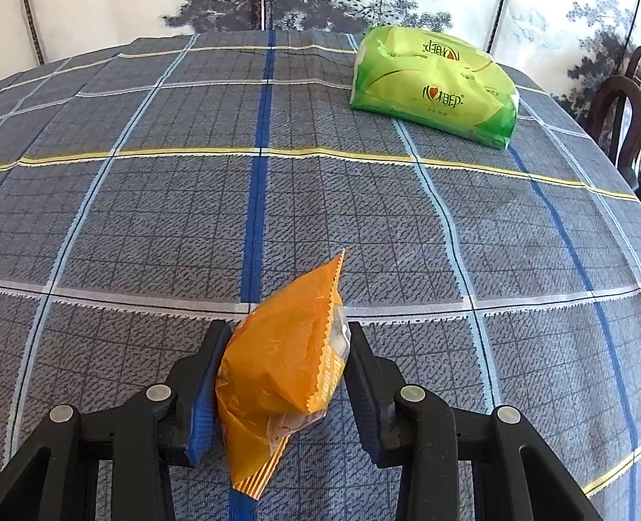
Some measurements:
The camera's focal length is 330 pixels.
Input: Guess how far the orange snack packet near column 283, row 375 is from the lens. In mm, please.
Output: 76 mm
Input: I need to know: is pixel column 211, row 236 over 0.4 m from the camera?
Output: no
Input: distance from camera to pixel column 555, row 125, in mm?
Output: 303 mm
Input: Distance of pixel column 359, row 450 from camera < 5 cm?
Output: no
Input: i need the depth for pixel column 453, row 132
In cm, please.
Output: 23.3 cm
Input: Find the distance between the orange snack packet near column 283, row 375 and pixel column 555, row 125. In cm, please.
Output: 41.4 cm
